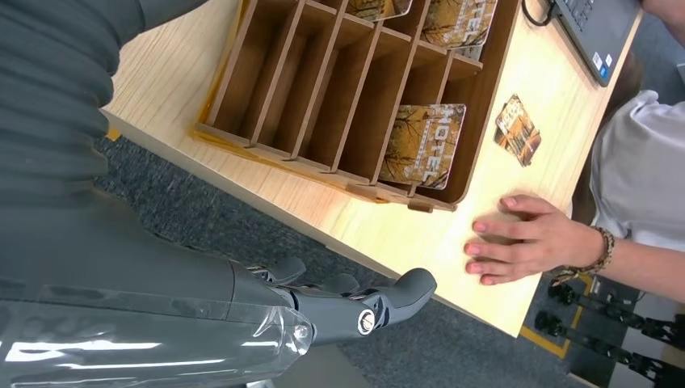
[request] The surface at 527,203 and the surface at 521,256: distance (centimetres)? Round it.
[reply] 5 centimetres
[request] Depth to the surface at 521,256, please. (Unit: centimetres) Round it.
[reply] 30 centimetres
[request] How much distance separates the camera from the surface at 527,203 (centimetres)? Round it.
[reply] 31 centimetres
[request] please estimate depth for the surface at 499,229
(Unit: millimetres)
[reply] 306 millimetres
